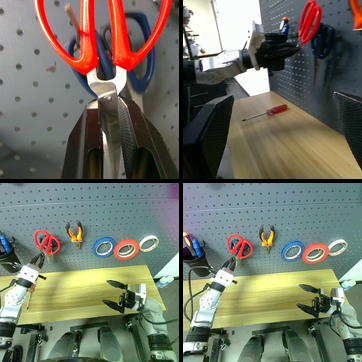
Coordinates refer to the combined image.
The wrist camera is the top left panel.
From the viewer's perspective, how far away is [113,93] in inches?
3.90

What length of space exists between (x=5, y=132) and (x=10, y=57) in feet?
0.28

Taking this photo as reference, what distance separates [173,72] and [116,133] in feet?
0.48

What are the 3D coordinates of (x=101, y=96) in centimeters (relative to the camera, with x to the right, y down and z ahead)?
(0.8, 0.5, 9.9)

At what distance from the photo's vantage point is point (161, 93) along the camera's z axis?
0.20 meters

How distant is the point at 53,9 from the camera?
0.16m

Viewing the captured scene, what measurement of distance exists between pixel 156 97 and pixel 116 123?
0.12 m

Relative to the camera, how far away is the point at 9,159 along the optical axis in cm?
17.6

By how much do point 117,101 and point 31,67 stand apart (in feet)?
0.35

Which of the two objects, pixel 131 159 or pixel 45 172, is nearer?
pixel 131 159

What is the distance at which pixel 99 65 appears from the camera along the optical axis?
0.362ft

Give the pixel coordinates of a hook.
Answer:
[74, 22]

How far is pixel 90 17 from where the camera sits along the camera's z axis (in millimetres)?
89

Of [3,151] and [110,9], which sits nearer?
[110,9]

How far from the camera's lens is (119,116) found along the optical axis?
95 mm

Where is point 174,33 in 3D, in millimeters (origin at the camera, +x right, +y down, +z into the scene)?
(110, -73, 185)

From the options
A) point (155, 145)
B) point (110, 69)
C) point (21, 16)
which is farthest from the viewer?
point (21, 16)

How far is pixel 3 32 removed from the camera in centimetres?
15.1
